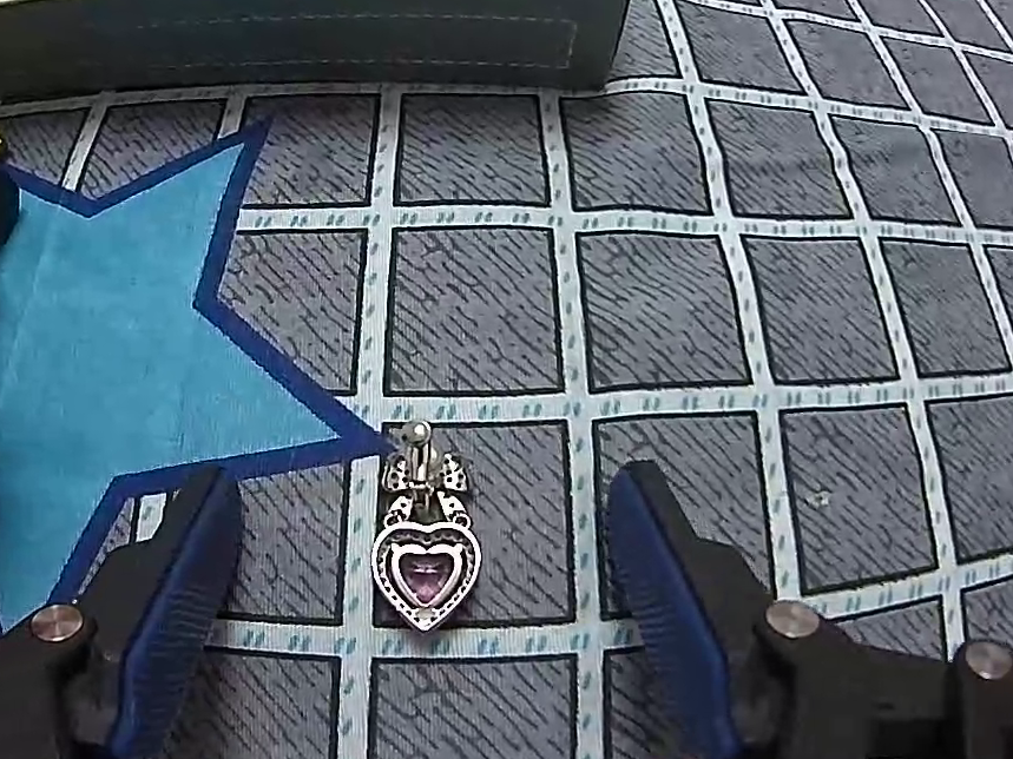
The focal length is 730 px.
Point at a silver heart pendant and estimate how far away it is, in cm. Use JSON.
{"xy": [426, 554], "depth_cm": 11.5}
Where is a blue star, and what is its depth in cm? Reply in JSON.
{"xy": [111, 342], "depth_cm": 14.0}
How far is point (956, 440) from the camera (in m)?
0.12
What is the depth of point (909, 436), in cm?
12.6
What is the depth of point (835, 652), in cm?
6.6
